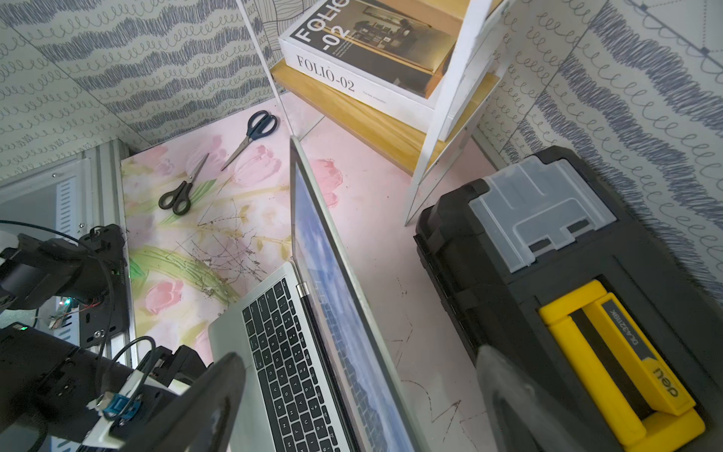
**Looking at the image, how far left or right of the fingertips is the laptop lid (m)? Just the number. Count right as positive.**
+0.013

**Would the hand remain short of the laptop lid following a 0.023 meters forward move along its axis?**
no

